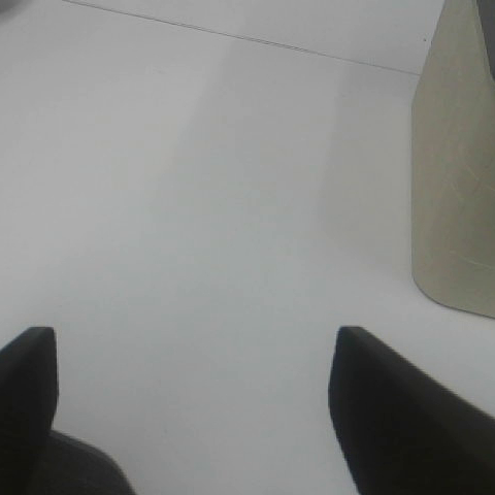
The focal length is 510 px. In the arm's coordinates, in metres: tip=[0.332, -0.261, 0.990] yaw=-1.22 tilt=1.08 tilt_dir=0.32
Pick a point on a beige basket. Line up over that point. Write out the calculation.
Beige basket: at (472, 186)
Going straight down, the gripper lands: below the image
Error right in the image: about 0.198 m
Error up in the image: about 0.192 m
Image right, in the arm's axes = (cos(yaw), sin(yaw)) = (cos(-1.22), sin(-1.22)) = (0.344, -0.939)
Image up, in the arm's axes = (-sin(yaw), cos(yaw)) = (0.939, 0.344)
Move = error right * image right + error up * image up = 0.198 * (0.344, -0.939) + 0.192 * (0.939, 0.344) = (0.248, -0.120) m
New position = tip + move = (0.332, -0.261) + (0.248, -0.120) = (0.580, -0.381) m
Length of the move = sqrt(0.248^2 + (-0.120)^2) = 0.276 m
Lined up before the move (within 0.02 m)? 0.276 >= 0.02, so no
